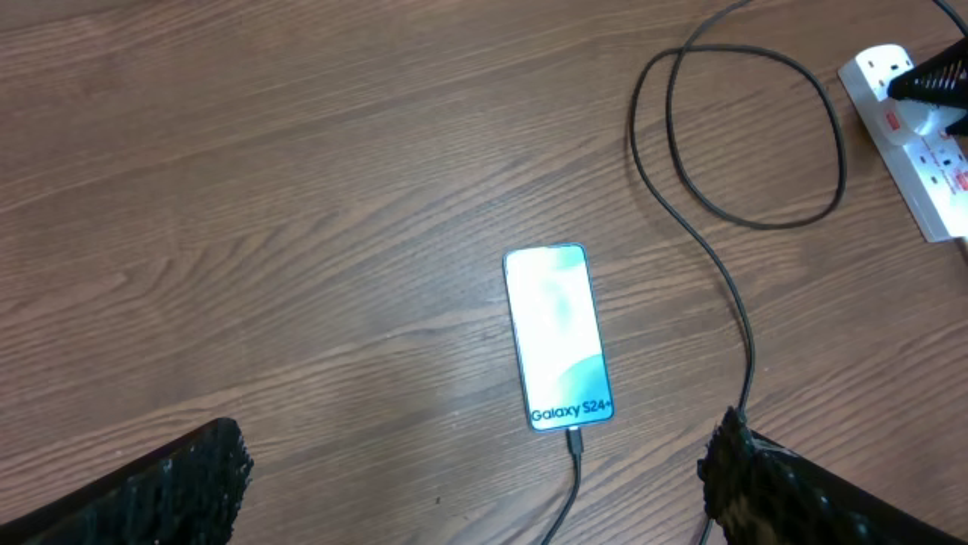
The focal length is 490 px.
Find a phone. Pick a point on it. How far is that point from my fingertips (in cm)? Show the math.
Where the fingertips would meet: at (480, 447), depth ≈ 9.5 cm
Phone: at (566, 385), depth ≈ 42.7 cm
Forward = object depth − fingertip depth = 42.7 − 9.5 = 33.2 cm
Right of the fingertips ≈ 7.1 cm
Down from the fingertips ≈ 6.3 cm
Straight-line distance = √(forward² + right² + down²) = √(33.2² + 7.1² + 6.3²) = 34.5 cm
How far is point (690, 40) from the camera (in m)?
0.507
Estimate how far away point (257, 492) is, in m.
0.397
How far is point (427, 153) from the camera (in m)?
0.463
